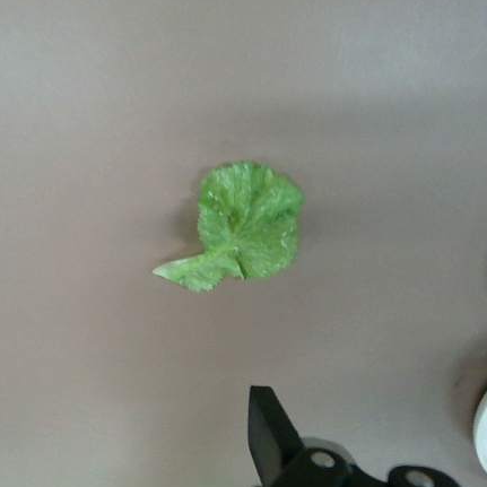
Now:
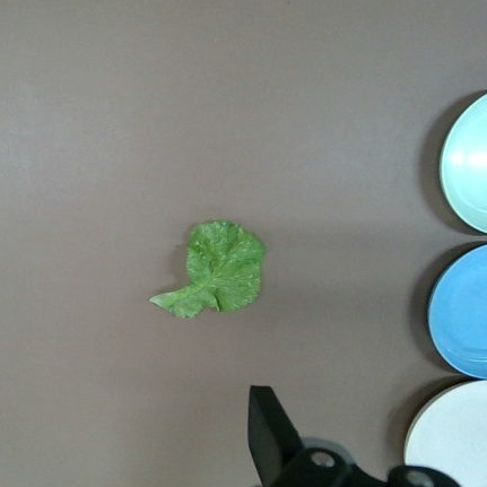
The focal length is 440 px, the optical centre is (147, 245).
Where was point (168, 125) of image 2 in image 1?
[161, 29]
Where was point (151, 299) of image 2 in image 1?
[156, 271]
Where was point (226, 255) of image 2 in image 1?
[251, 209]
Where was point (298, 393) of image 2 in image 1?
[345, 369]
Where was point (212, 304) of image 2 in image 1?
[235, 272]
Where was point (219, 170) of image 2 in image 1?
[237, 89]
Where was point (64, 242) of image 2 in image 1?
[34, 206]
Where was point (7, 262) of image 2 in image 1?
out of view
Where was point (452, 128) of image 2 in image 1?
out of view
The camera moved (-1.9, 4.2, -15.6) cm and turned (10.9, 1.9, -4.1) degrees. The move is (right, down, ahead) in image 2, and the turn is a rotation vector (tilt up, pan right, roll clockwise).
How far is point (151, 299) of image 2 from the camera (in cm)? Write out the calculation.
In image 1: (156, 271)
Lens distortion: small
Corrected for the turn = (156, 271) rotated by (-10.9, -1.9, 4.1) degrees = (136, 357)
Parallax in y = 357 - 299 = 58 px
Pixels from centre = 357 - 245 = 112 px
Depth = (focal length · move down - pixels from centre · move ahead) / parallax = (440 · 4.2 - 112 · (-15.6)) / 58 = (1848 - (-1747.2)) / 58 = 3595.2 / 58 = 62.0 cm
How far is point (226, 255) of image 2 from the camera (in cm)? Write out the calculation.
In image 1: (251, 209)
Lens distortion: small
Corrected for the turn = (251, 209) rotated by (-10.9, -1.9, 4.1) degrees = (235, 300)
Parallax in y = 300 - 255 = 45 px
Pixels from centre = 300 - 245 = 55 px
Depth = (focal length · move down - pixels from centre · move ahead) / parallax = (440 · 4.2 - 55 · (-15.6)) / 45 = (1848 - (-858)) / 45 = 2706 / 45 = 60.1 cm
